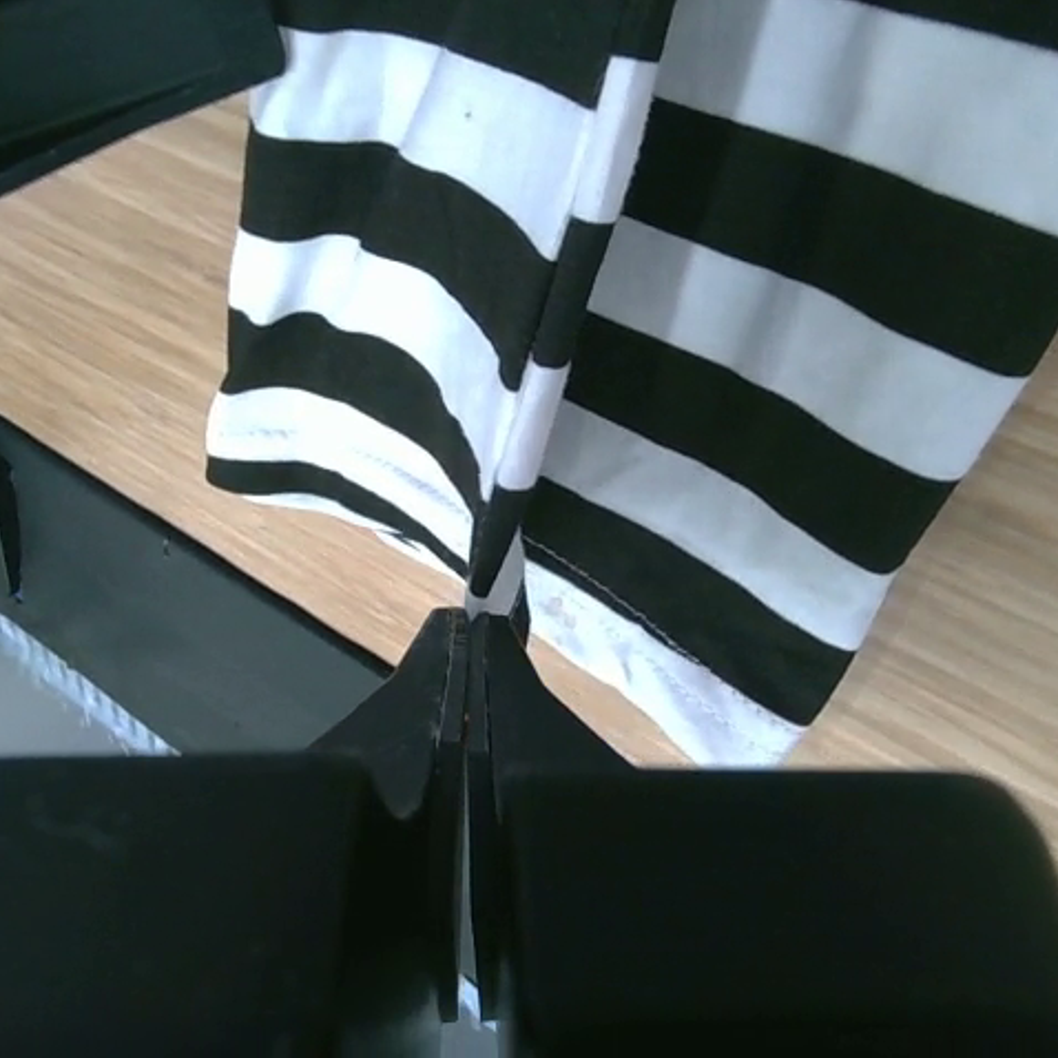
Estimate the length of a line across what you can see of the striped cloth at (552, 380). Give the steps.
True size ≈ 15.9 cm
Edge pixels: (224, 380), (1023, 380)
Apparent size = 1023 - 224 = 799 px
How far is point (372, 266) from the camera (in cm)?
16.8
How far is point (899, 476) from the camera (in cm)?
13.8
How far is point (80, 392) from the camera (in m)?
0.276
